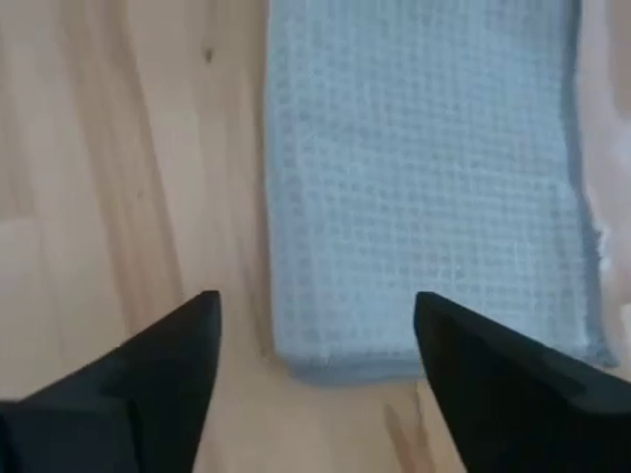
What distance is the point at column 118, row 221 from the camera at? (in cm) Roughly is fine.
16cm.
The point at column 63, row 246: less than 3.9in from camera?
No.
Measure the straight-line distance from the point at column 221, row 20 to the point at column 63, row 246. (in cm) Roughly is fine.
12cm.
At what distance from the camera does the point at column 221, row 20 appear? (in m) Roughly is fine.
0.18m.
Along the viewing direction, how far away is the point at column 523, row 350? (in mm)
76mm.
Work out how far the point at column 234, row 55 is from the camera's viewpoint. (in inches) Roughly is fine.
7in.
